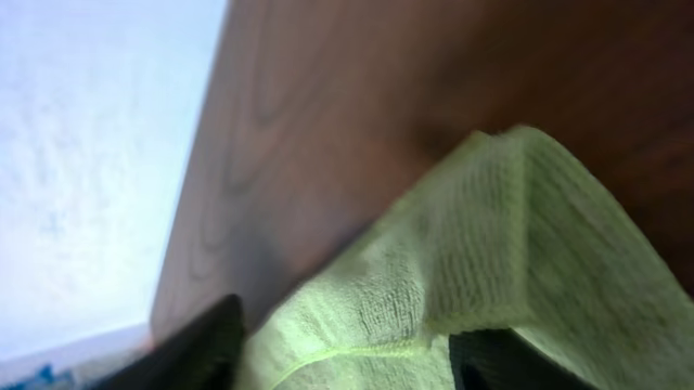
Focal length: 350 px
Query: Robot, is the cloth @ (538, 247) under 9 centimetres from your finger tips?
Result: yes
